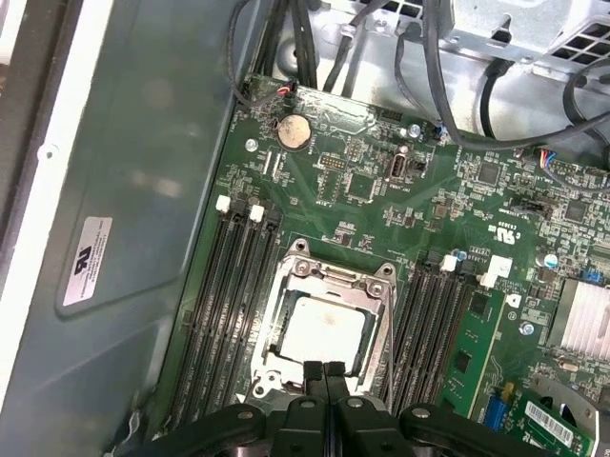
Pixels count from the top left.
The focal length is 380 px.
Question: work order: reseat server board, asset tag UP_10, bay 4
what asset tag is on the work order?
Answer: the asset tag on the work order is UP_10.

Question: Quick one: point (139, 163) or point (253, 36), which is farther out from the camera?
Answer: Point (253, 36) lies farther out.

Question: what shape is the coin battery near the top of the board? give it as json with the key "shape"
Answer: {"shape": "round"}

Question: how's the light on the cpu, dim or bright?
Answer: bright, almost washed out

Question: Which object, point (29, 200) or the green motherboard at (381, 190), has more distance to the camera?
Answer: The farther one is the green motherboard at (381, 190).

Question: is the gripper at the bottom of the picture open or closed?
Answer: closed, fingers together

